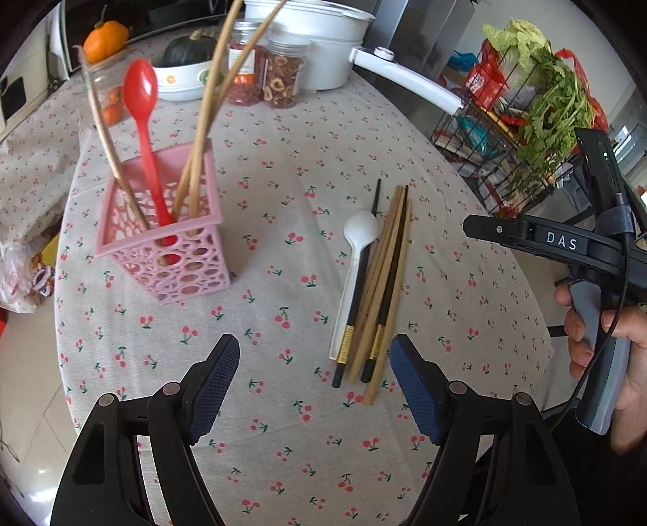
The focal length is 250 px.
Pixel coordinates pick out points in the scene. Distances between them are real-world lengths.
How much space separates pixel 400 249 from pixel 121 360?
294mm

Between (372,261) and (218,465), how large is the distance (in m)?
0.234

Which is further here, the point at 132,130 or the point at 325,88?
the point at 325,88

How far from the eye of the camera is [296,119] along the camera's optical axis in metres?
0.326

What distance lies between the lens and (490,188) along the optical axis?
1.416 feet

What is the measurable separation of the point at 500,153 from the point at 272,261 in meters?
0.510

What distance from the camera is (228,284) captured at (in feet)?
0.657

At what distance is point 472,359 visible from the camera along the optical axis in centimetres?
21.6

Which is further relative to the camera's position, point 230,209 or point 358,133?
point 358,133

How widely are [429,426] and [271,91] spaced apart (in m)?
0.421

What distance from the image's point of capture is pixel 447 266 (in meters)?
0.264

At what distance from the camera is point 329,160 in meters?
0.299

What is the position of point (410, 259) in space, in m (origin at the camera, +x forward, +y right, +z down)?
(0.258, 0.103, -0.015)

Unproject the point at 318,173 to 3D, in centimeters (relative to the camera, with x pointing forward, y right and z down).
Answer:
(28.4, 0.2, -12.0)

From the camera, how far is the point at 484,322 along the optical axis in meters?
0.237

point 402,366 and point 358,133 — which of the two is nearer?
point 402,366

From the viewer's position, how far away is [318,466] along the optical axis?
0.510ft

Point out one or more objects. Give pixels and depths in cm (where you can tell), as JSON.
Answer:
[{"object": "red spoon", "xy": [142, 105], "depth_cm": 9.9}, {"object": "white spoon", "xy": [355, 251], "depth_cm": 24.0}, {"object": "white pot", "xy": [324, 41]}, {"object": "bowl", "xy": [182, 76]}, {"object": "pink basket", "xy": [170, 243], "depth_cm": 12.3}]
